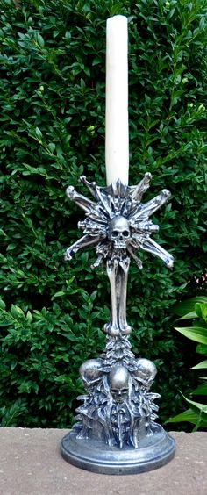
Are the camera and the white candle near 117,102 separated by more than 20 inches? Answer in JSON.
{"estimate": true}
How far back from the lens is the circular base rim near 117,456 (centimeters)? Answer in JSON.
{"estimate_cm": 93.4}
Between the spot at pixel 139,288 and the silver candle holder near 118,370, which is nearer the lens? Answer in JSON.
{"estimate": "silver candle holder near 118,370"}
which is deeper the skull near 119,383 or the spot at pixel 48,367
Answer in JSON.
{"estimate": "spot at pixel 48,367"}
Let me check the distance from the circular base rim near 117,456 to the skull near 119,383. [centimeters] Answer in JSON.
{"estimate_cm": 6.9}
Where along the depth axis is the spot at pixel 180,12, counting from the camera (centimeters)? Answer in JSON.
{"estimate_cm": 124.3}
